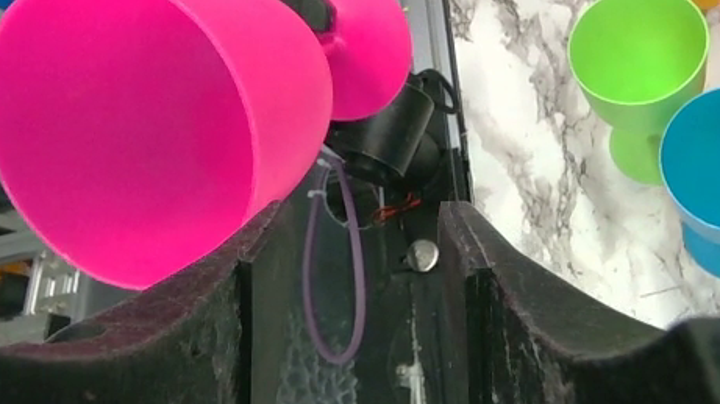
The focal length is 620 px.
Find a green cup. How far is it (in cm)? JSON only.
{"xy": [639, 41], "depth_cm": 42.4}
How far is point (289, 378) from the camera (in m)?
0.570
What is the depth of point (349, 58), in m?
0.297
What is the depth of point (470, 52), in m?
0.629
